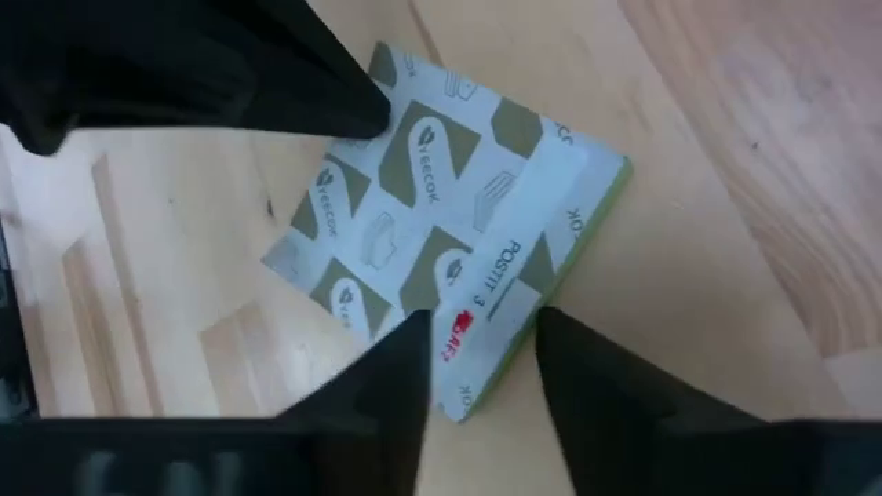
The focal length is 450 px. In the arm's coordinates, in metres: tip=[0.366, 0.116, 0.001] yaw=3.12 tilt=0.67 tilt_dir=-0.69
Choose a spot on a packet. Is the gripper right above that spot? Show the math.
Packet: at (441, 234)
Spot straight below the gripper: (487, 324)
Error right in the picture ~ -0.012 m
Error up in the picture ~ 0.022 m
Picture right, in the arm's axes = (cos(yaw), sin(yaw)) = (cos(3.12), sin(3.12)) = (-1.000, 0.022)
Picture up, in the arm's axes = (-sin(yaw), cos(yaw)) = (-0.022, -1.000)
Move = error right * picture right + error up * picture up = -0.012 * (-1.000, 0.022) + 0.022 * (-0.022, -1.000) = (0.012, -0.022) m
Goal = tip + move = (0.366, 0.116) + (0.012, -0.022) = (0.378, 0.094) m
Length of the move = sqrt(0.012**2 + (-0.022)**2) = 0.025 m
Lined up (within 0.02 m)? 0.025 >= 0.02, so no
